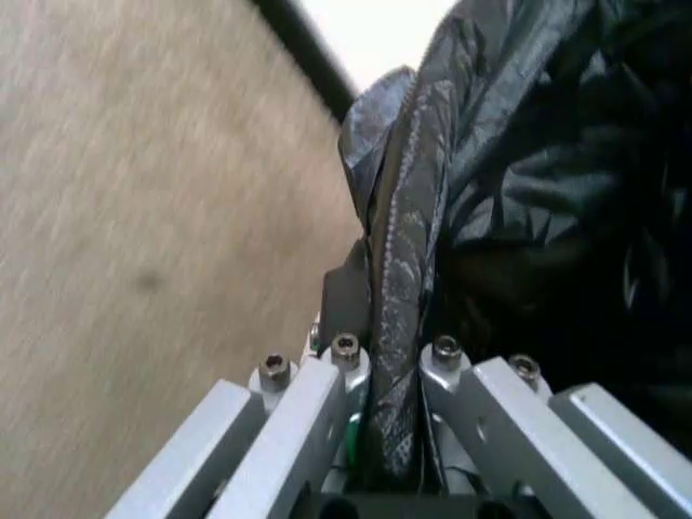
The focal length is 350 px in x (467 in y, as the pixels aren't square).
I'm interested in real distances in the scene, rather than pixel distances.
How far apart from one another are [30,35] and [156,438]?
0.904 feet

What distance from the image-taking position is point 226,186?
0.38 meters

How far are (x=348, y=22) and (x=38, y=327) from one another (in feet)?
1.31

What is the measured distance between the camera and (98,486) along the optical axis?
247mm

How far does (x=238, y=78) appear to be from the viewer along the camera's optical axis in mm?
429

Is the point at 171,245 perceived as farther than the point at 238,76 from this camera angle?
No

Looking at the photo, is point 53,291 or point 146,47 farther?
point 146,47

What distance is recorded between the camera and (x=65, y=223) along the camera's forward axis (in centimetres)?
27.8

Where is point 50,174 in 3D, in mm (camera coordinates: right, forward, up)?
(-238, 280, 53)

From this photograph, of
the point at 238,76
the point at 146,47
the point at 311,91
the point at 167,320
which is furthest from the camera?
the point at 311,91

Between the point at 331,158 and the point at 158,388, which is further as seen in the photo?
the point at 331,158

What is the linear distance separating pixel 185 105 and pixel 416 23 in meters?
0.28

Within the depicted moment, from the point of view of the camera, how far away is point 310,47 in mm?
479

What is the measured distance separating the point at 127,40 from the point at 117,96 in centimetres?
5.2

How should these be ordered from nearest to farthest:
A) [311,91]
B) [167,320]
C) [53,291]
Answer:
[53,291]
[167,320]
[311,91]

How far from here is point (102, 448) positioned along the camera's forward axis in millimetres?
253

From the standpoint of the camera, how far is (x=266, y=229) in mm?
406

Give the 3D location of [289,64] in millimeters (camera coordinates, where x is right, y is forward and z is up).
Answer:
(-78, 491, 208)

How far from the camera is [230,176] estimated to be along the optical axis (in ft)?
1.28

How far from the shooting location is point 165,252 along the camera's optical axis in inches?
12.72

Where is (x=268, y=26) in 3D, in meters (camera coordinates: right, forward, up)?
(-0.104, 0.477, 0.241)

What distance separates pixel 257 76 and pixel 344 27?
0.12m

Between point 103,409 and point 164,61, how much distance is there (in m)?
0.27
